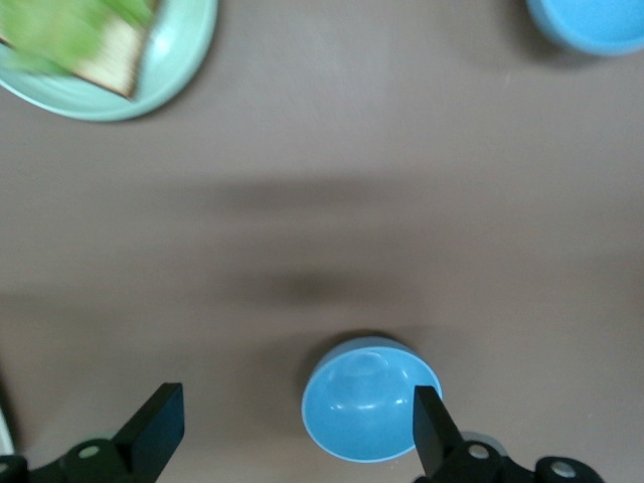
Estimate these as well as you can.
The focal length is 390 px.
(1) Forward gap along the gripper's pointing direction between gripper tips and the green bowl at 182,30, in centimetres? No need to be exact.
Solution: 16 centimetres.
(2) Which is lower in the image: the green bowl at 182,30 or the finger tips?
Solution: The finger tips.
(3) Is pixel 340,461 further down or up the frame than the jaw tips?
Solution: Down.
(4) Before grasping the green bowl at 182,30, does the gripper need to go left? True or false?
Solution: True.
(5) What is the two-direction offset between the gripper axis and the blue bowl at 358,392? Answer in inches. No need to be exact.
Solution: 2 inches to the right / 5 inches down.
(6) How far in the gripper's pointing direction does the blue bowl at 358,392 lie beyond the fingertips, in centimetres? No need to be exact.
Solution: 24 centimetres.
